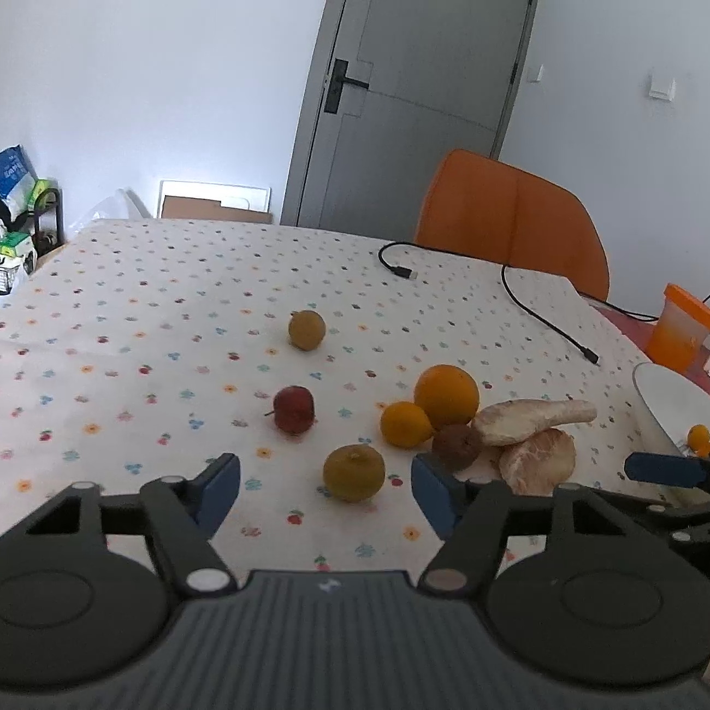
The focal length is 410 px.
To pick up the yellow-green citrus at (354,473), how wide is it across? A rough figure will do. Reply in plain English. For the yellow-green citrus at (354,473), the width is 3 cm.
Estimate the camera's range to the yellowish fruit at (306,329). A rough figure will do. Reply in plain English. The range from the camera to the yellowish fruit at (306,329) is 26 cm.
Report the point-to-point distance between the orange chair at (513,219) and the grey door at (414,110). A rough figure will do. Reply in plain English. The grey door at (414,110) lies at a distance from the orange chair at (513,219) of about 98 cm.
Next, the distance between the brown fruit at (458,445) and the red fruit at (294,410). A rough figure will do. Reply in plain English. Between the brown fruit at (458,445) and the red fruit at (294,410), the distance is 8 cm.
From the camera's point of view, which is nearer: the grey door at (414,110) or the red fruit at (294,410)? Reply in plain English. Between the grey door at (414,110) and the red fruit at (294,410), the one more in the foreground is the red fruit.
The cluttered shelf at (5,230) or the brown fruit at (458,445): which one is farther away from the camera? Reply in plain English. Of the cluttered shelf at (5,230) and the brown fruit at (458,445), the more remote from the camera is the cluttered shelf.
